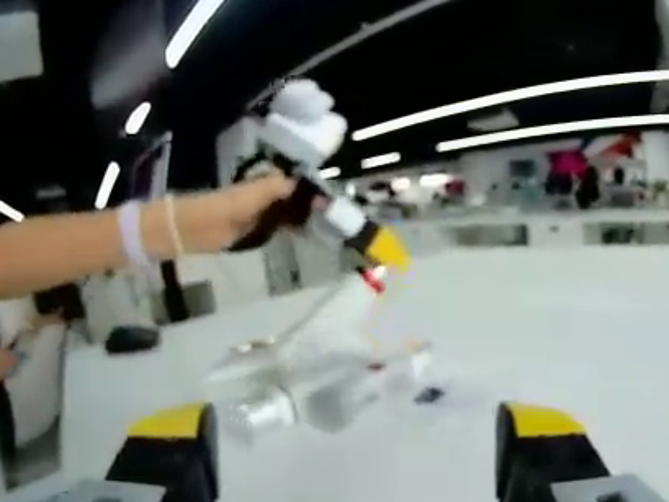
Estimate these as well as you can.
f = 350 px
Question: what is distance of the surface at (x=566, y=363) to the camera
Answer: 26.0 cm

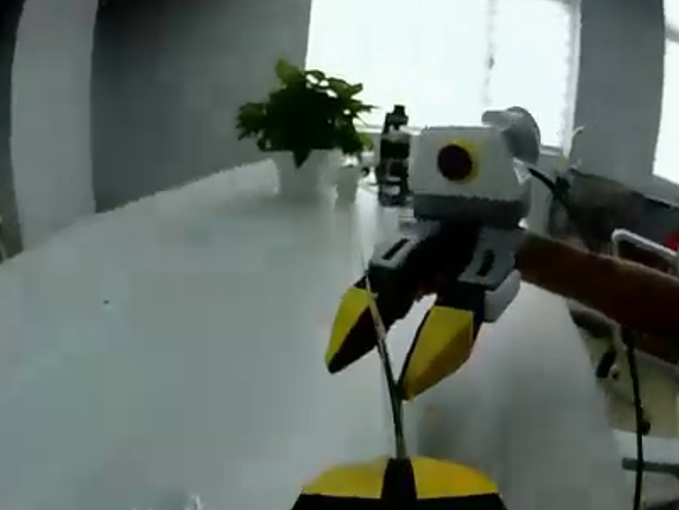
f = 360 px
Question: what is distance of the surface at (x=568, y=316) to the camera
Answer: 38.3 cm

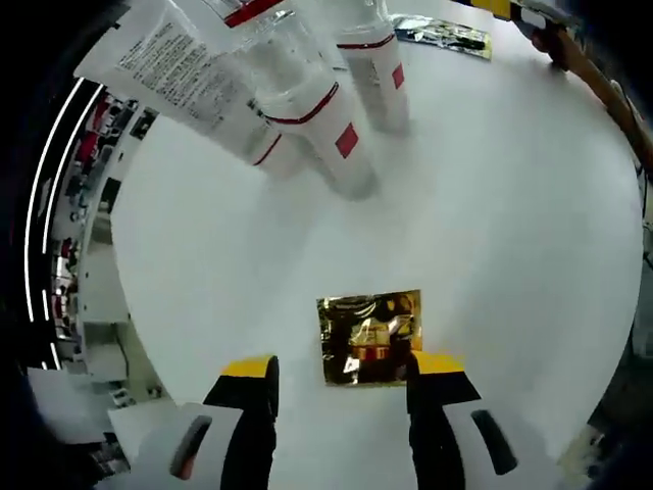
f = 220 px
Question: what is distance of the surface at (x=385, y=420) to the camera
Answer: 11.8 cm

